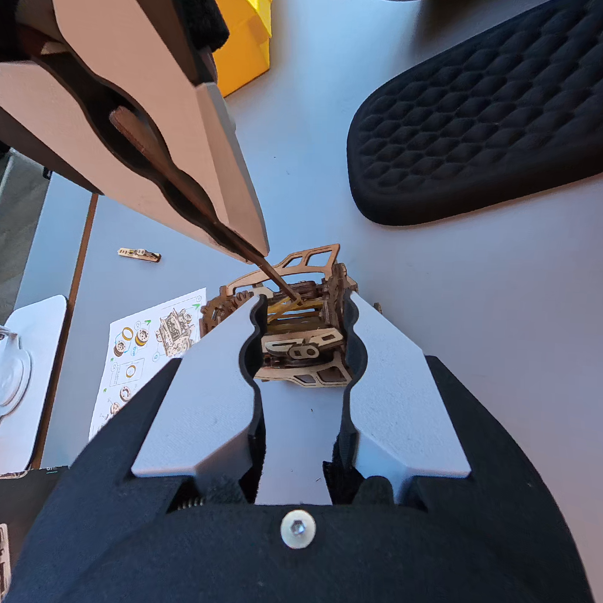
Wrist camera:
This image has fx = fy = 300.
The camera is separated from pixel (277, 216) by 278 mm.
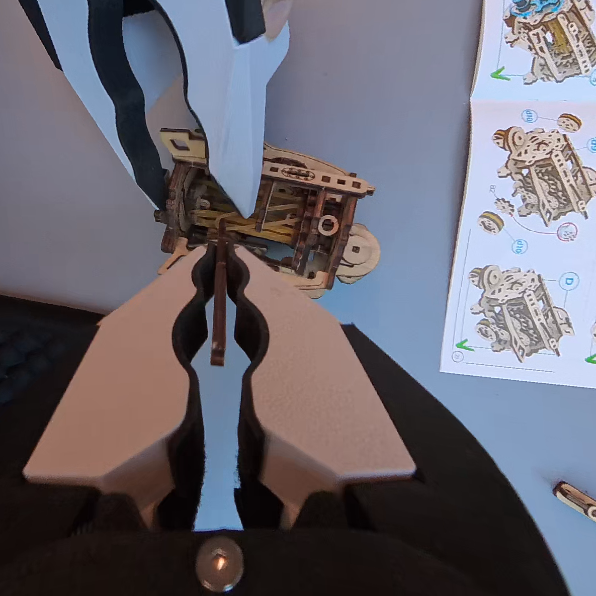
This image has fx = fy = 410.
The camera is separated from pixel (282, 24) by 145 mm.
